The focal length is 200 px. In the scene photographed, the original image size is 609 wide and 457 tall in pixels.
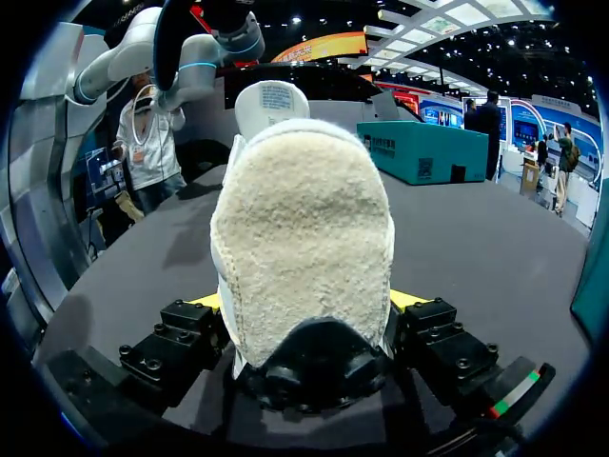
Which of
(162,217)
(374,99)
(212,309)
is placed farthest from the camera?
(374,99)

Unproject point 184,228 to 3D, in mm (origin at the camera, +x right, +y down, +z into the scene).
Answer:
(-207, 15, 288)

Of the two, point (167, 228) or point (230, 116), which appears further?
point (230, 116)

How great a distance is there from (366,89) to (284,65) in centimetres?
116.9

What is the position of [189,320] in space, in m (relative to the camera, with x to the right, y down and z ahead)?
(-0.046, 0.039, 0.061)

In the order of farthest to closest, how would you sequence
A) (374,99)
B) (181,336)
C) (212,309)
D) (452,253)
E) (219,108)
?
(219,108), (374,99), (452,253), (212,309), (181,336)

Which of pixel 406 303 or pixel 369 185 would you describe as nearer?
pixel 369 185

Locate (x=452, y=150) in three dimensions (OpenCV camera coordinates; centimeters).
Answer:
(33.9, -16.1, 36.9)

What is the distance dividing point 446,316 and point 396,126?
45.7 cm

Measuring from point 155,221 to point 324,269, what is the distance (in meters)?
0.412

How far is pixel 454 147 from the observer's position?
1.201ft

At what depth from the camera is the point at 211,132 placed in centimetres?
224.1

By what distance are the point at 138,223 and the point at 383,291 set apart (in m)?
0.476

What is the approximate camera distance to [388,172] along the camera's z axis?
497 mm

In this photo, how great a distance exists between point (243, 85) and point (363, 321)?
9.356 feet

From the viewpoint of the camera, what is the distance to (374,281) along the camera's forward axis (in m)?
0.062

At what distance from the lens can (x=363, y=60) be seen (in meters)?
3.820

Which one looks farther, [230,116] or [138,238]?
[230,116]

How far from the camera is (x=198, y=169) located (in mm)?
2339

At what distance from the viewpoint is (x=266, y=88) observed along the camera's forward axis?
138mm

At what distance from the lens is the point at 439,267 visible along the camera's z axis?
0.535 feet

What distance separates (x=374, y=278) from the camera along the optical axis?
62 mm

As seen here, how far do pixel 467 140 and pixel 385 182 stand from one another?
260mm
